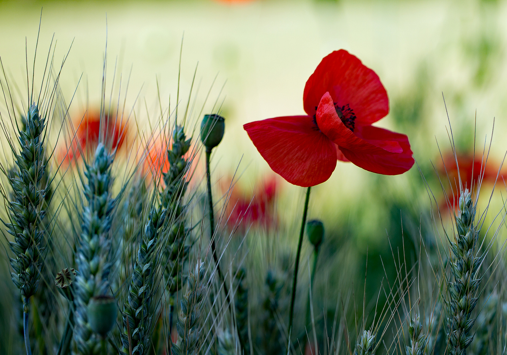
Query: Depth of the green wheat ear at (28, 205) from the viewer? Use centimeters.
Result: Around 21.3 centimeters.
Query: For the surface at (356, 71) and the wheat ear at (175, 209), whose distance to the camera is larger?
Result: The surface at (356, 71).
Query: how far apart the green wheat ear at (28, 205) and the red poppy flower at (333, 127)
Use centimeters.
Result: Around 14.0 centimeters.
